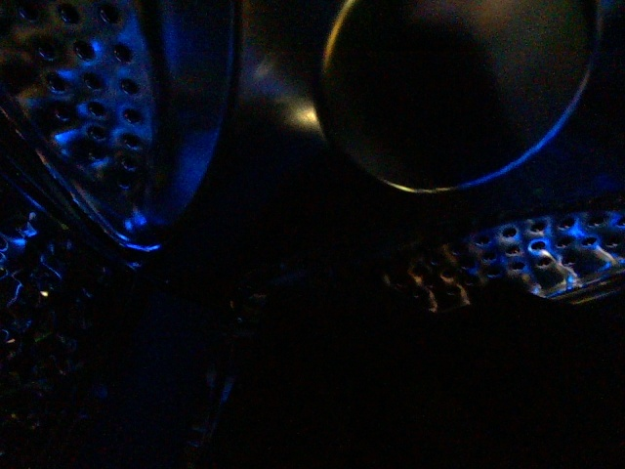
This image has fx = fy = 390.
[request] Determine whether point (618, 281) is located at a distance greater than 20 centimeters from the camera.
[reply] yep
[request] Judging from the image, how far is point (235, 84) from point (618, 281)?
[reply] about 29.9 centimeters
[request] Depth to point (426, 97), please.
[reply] about 17.6 centimeters
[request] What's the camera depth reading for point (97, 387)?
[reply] about 24.2 centimeters
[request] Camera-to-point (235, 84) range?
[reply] about 17.4 centimeters
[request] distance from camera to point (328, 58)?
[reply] about 16.4 centimeters
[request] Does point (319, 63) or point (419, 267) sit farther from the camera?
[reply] point (419, 267)
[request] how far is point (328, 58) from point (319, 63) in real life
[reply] about 0.4 centimeters
